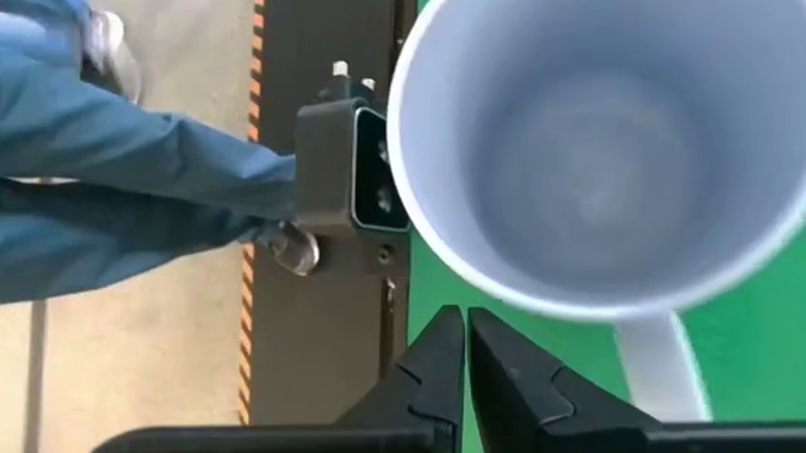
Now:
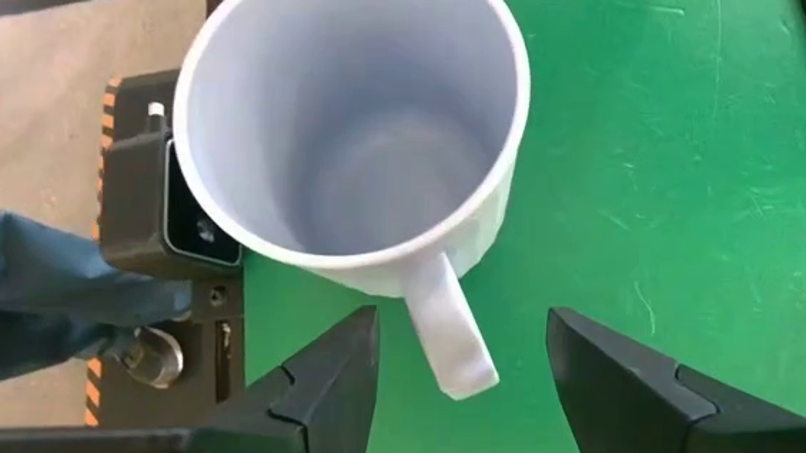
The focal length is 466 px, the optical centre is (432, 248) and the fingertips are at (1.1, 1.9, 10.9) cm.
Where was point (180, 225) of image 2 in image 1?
[363, 198]
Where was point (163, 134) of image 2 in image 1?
[352, 102]
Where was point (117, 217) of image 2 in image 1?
[310, 188]
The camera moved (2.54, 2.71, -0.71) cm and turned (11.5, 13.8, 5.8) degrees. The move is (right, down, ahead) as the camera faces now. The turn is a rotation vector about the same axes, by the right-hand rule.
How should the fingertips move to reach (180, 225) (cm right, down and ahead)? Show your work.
In image 1: (363, 198)
Lens distortion: small
With the camera's turn undone = (363, 198) rotated by (-11.5, -13.8, -5.8) degrees = (241, 306)
Disparity in y = 306 - 225 = 81 px
Pixels from centre = 306 - 248 = 58 px
Depth = (focal length * move down - pixels from centre * move ahead) / disparity = (466 * 2.71 - 58 * (-0.71)) / 81 = (1262.86 - (-41.18)) / 81 = 1304.04 / 81 = 16.1 cm
Right of the camera = (x - centre x) * depth / focal length = (180 - 432) * 16.1 / 466 = -8.7 cm
Down from the camera = (y - centre y) * depth / focal length = (225 - 248) * 16.1 / 466 = -0.8 cm
From the fingertips = (right, down, depth) - fingertips = (-8.7, -0.8, 16.1) - (1.1, 1.9, 10.9) = (-9.8, -2.7, 5.2) cm
Between the fingers? no
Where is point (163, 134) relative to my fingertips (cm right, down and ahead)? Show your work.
In image 1: (352, 102)
Lens distortion: small
With the camera's turn undone = (352, 102) rotated by (-11.5, -13.8, -5.8) degrees = (224, 208)
Disparity in y = 208 - 134 = 74 px
Pixels from centre = 208 - 248 = -40 px
Depth = (focal length * move down - pixels from centre * move ahead) / disparity = (466 * 2.71 - (-40) * (-0.71)) / 74 = (1262.86 - 28.4) / 74 = 1234.46 / 74 = 16.7 cm
Right of the camera = (x - centre x) * depth / focal length = (163 - 432) * 16.7 / 466 = -9.6 cm
Down from the camera = (y - centre y) * depth / focal length = (134 - 248) * 16.7 / 466 = -4.1 cm
From the fingertips = (right, down, depth) - fingertips = (-9.6, -4.1, 16.7) - (1.1, 1.9, 10.9) = (-10.7, -6.0, 5.8) cm
Between the fingers? no
